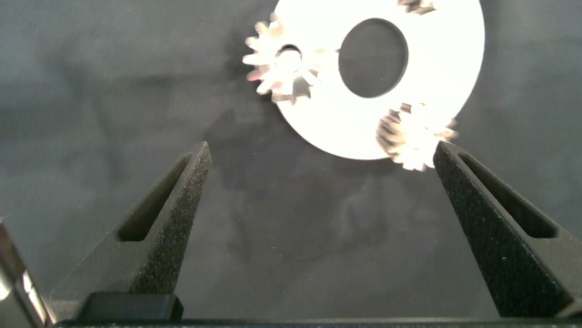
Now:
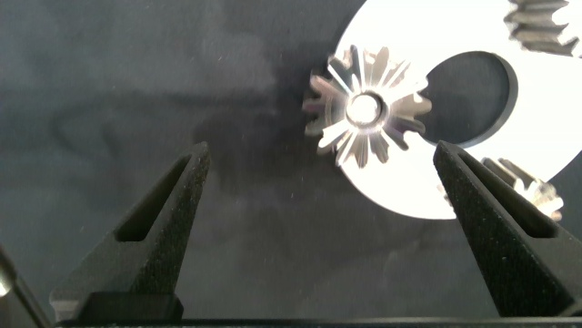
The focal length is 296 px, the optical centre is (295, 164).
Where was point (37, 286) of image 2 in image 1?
[38, 270]
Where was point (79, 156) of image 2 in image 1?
[77, 136]
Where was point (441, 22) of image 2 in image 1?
out of view
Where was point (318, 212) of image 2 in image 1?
[277, 168]
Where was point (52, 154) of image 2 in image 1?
[55, 137]
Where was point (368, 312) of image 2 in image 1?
[336, 264]
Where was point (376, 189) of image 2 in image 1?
[319, 139]
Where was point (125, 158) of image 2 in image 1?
[115, 134]
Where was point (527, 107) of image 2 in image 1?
[419, 59]
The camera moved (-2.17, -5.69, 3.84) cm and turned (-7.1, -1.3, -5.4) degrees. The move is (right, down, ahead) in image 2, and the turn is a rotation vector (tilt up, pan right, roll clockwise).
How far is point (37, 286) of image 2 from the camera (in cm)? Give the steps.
In image 1: (38, 270)
Lens distortion: small
Corrected for the turn = (38, 270) rotated by (7.1, 1.3, 5.4) degrees = (50, 206)
Shift in y = 206 - 286 = -80 px
Pixels from centre = 206 - 164 = 42 px
Depth = (focal length * move down - pixels from centre * move ahead) / shift = (296 * (-5.69) - 42 * 3.84) / (-80) = (-1684.24 - 161.28) / (-80) = -1845.52 / (-80) = 23.1 cm
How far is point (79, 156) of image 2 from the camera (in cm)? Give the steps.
In image 1: (77, 136)
Lens distortion: small
Corrected for the turn = (77, 136) rotated by (7.1, 1.3, 5.4) degrees = (88, 79)
Shift in y = 79 - 156 = -77 px
Pixels from centre = 79 - 164 = -85 px
Depth = (focal length * move down - pixels from centre * move ahead) / shift = (296 * (-5.69) - (-85) * 3.84) / (-77) = (-1684.24 - (-326.4)) / (-77) = -1357.84 / (-77) = 17.6 cm
